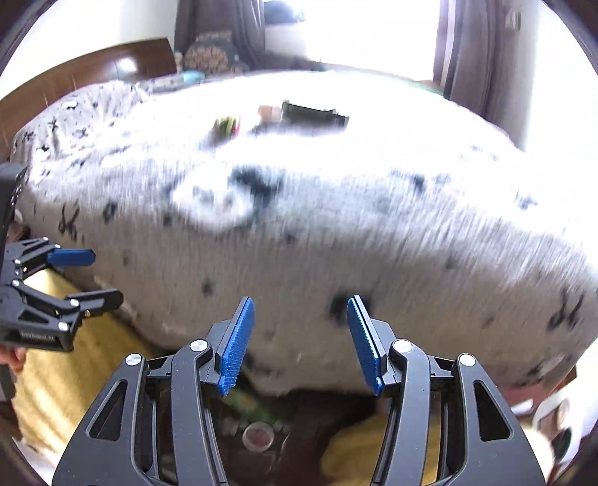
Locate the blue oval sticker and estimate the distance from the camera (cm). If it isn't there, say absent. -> absent
